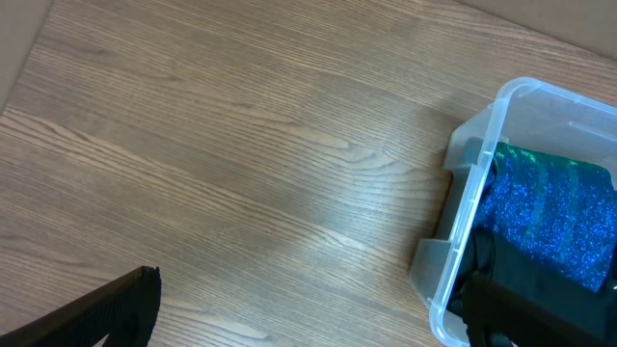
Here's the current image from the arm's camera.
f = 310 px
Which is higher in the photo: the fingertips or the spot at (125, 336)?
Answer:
In the photo, the fingertips appear higher than the spot at (125, 336).
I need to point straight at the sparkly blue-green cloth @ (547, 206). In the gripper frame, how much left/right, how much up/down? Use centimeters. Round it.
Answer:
Shift 29 cm right and 13 cm down.
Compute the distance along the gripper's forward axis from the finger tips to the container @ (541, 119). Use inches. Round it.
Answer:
Around 11 in forward.
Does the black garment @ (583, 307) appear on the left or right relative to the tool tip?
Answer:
Right for the black garment @ (583, 307).
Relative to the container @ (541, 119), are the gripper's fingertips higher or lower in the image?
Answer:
In the image, the gripper's fingertips appear lower than the container @ (541, 119).
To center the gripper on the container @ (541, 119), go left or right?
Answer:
The answer is right.
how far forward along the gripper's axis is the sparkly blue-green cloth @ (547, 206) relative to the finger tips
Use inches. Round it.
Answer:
10 in along the approach axis.
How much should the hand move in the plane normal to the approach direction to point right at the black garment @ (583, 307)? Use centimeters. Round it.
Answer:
Move the gripper 31 cm right and 22 cm down.
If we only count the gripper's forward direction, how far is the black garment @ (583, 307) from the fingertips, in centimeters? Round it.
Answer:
18 cm ahead.
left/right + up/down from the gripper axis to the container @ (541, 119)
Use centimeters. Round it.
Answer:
The alignment correction needed for the container @ (541, 119) in the tool frame is 27 cm right and 3 cm down.
